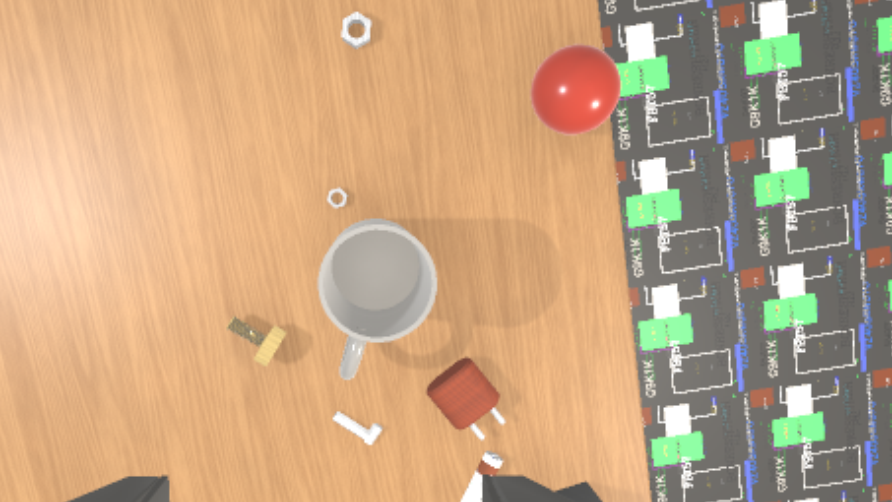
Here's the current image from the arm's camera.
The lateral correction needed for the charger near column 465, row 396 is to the right.
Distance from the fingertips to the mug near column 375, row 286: 34.6 centimetres.
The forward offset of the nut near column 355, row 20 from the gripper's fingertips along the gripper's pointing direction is 33.9 centimetres.
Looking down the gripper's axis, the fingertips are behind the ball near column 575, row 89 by 29.3 centimetres.
